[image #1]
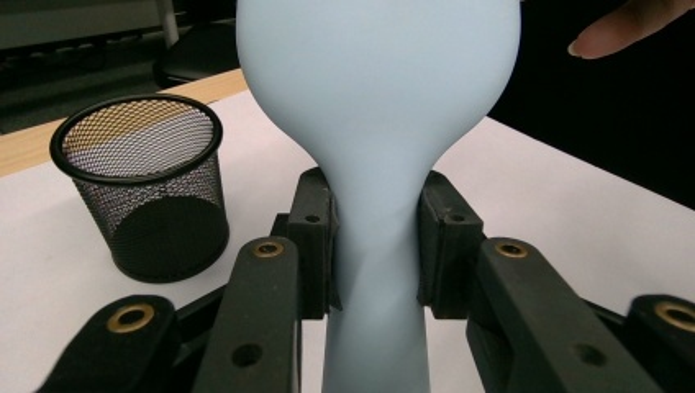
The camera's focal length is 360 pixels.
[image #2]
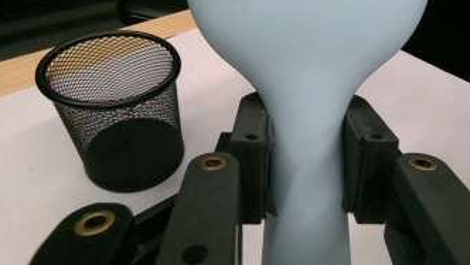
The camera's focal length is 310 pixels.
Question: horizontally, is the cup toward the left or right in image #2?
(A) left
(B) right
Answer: (A) left

